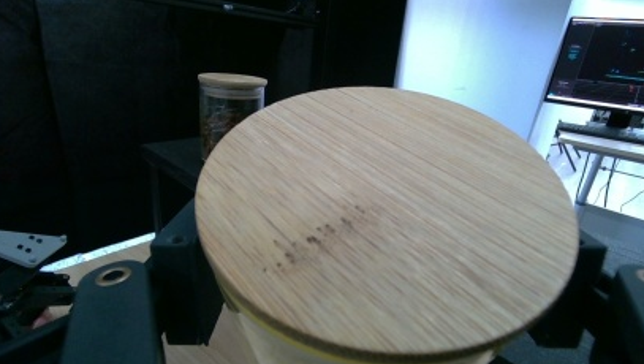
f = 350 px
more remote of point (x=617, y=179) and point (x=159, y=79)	point (x=617, y=179)
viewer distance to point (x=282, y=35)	5 ft
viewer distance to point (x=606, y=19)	4 ft
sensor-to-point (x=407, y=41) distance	6 ft
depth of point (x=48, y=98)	3 ft
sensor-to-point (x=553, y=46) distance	5 ft
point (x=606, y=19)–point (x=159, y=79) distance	6 ft
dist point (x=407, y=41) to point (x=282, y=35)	2 ft
